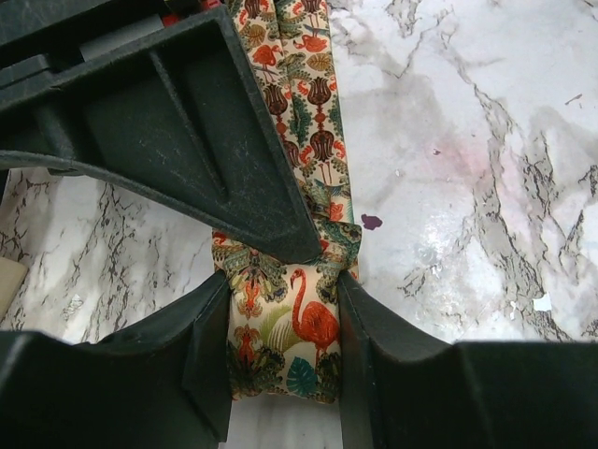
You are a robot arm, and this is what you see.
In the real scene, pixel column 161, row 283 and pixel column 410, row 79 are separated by 17 centimetres, point to point.
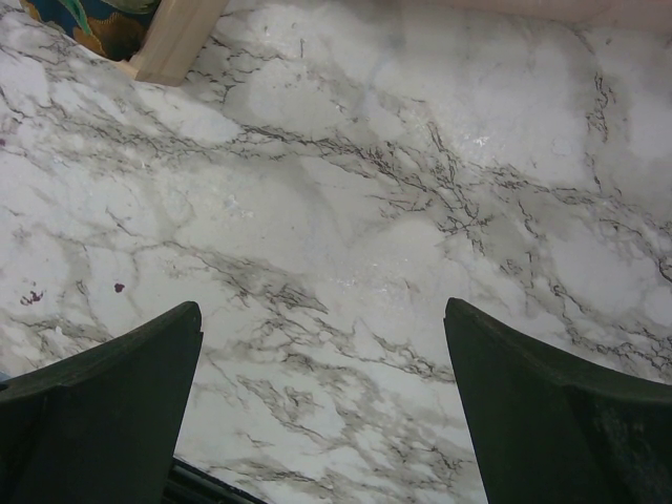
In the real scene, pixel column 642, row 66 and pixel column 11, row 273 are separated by 49 centimetres, point to point.
